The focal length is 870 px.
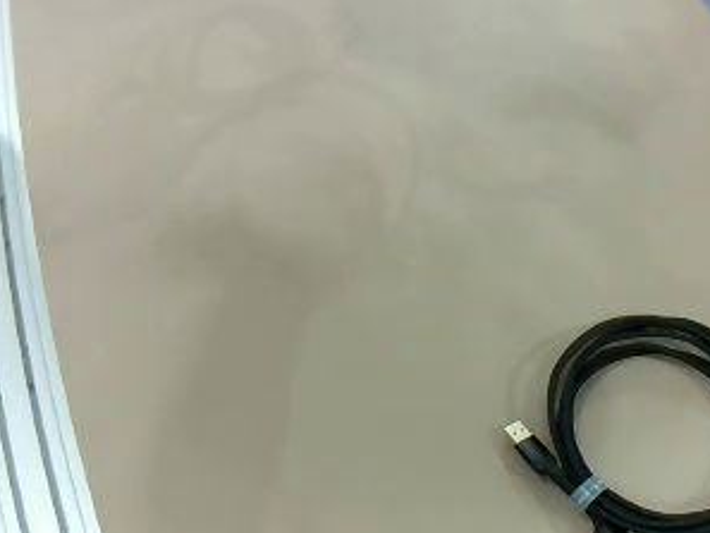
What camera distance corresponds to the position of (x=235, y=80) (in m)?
0.649

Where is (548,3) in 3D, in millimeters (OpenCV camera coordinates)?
(161, -233, 722)

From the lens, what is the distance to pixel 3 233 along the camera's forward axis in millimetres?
749

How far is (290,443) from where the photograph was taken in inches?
18.75

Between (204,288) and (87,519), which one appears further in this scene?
(87,519)

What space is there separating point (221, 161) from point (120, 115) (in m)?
0.095

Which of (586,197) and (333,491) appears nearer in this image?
(333,491)

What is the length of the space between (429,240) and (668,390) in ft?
0.591

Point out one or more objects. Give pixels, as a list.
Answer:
- cable (663, 421)

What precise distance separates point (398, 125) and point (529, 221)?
4.80 inches

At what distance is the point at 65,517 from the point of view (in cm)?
59.3

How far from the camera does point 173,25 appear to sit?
688 mm

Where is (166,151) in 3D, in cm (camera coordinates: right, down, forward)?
(-13.4, -8.3, 60.5)

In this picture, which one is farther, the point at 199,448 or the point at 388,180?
the point at 388,180

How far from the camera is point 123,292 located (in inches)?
21.02

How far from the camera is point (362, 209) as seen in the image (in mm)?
576

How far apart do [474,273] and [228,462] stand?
0.195 m

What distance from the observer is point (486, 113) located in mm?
635
